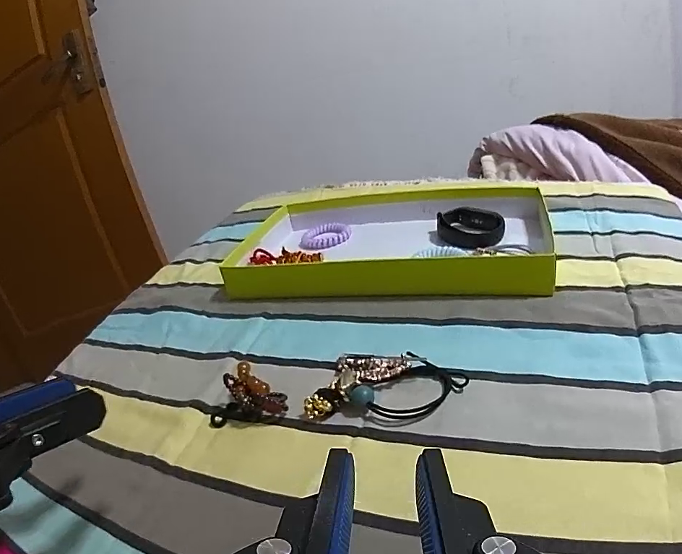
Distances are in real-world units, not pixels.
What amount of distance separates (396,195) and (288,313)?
0.187 meters

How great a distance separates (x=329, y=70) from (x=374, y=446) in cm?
133.6

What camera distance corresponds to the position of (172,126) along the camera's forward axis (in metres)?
1.353

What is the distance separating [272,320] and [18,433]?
23.6 cm

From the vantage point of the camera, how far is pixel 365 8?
4.041 feet

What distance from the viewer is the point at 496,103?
140.8cm

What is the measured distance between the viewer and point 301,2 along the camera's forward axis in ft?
3.952

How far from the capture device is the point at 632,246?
333mm

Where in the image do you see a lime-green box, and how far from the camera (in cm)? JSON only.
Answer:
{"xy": [385, 279], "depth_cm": 33.9}

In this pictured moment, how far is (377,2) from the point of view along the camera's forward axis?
1.222 metres

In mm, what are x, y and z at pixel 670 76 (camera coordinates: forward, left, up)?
(1359, -1334, 929)

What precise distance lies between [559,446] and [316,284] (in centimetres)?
22.7

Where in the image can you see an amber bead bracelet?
(251, 398)

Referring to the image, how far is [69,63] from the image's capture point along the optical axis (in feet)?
2.922

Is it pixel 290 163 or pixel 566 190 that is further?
pixel 290 163

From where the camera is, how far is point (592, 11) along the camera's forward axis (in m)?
1.244

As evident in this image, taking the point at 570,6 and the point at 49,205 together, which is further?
the point at 570,6

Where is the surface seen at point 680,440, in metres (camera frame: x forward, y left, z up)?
(0.167, -0.174, -0.077)

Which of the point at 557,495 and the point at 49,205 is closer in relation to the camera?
the point at 557,495
